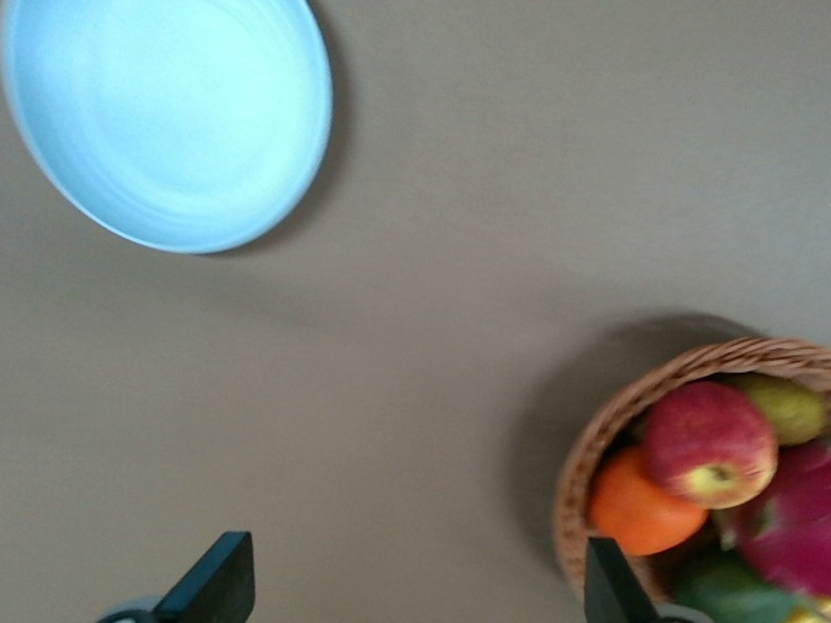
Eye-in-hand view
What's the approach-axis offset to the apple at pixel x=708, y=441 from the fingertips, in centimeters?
Approx. 14.8 cm.
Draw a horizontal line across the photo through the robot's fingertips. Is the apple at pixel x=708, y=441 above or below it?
Above.
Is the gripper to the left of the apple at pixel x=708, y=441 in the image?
Yes.
